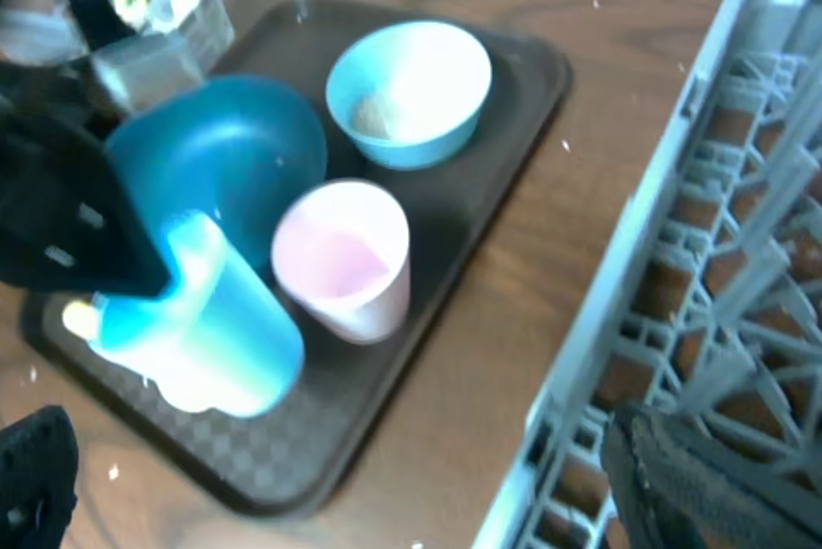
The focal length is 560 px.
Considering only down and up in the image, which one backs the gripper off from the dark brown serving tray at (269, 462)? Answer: up
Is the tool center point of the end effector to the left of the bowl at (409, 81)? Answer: yes
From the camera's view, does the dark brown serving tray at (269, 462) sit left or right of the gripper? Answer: left
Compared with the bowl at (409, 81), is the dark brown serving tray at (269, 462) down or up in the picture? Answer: down
